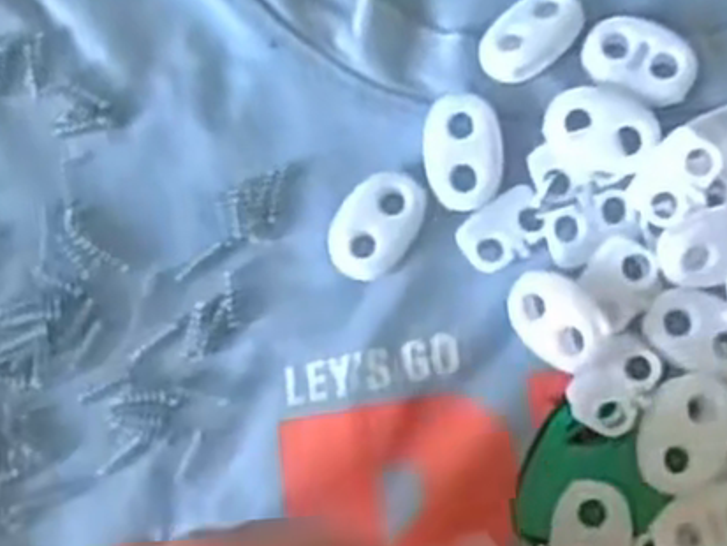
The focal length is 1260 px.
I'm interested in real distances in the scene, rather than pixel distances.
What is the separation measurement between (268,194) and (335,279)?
22 millimetres

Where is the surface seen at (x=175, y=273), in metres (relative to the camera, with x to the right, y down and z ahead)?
(-0.037, 0.000, 0.252)

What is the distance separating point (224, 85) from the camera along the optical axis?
258 millimetres

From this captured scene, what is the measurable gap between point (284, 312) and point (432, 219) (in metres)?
0.035

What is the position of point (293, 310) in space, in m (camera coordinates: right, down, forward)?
(-0.014, 0.008, 0.250)

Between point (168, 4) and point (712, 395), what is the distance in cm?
13.3

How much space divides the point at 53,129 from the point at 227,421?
0.070 metres

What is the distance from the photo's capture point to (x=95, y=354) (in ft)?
0.828

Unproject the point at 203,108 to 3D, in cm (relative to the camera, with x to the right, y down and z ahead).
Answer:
(-3.2, -3.3, 25.8)

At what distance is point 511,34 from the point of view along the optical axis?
246mm

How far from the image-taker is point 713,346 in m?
0.235

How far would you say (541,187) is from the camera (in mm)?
246

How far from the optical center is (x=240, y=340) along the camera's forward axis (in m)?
0.250

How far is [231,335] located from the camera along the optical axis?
9.86 inches

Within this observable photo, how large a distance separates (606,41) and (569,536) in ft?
0.315

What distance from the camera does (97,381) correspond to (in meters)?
0.252

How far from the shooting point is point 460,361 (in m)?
0.243

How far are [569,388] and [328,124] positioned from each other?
7.1 cm
